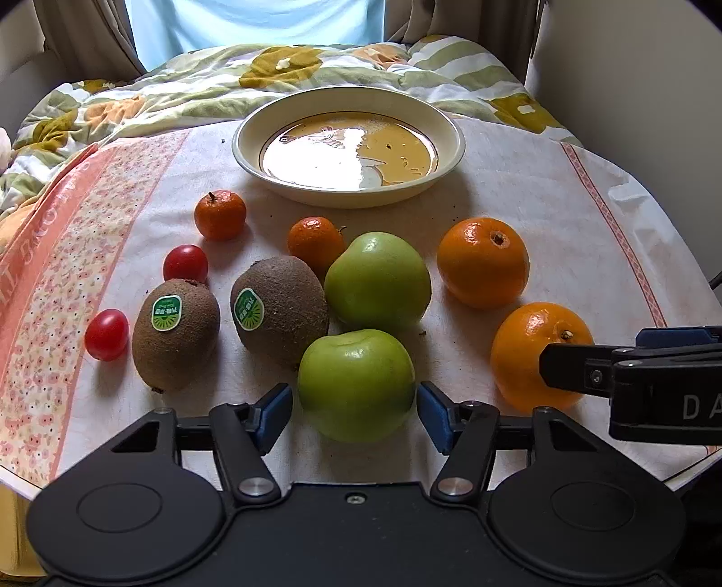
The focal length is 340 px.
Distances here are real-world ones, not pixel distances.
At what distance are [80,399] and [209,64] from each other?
3.930 feet

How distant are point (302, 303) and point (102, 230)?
0.781 ft

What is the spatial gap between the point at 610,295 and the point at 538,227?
8.5cm

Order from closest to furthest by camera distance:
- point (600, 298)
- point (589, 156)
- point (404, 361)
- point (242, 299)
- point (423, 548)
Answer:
point (423, 548), point (404, 361), point (242, 299), point (600, 298), point (589, 156)

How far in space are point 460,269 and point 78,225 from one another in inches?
14.13

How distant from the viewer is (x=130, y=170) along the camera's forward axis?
295mm

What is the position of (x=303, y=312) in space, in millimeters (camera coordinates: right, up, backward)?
(-26, 1, -164)

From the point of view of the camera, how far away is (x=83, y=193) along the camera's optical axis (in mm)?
280

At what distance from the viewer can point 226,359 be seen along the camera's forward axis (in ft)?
0.611

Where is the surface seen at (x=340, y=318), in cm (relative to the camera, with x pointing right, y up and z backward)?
(-0.8, -0.3, -17.9)

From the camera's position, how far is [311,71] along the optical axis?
2.386 feet

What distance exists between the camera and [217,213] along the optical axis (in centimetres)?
21.4

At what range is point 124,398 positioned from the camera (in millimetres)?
170

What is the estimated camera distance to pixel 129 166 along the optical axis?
0.984ft

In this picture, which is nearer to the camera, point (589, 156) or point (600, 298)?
point (600, 298)

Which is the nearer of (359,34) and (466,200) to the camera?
(466,200)

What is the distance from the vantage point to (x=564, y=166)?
0.305m

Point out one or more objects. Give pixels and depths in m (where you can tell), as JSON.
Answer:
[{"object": "pink flowered band", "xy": [68, 271]}, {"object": "floral quilt", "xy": [271, 72], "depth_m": 0.775}, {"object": "cream plate", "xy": [348, 190], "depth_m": 0.209}]
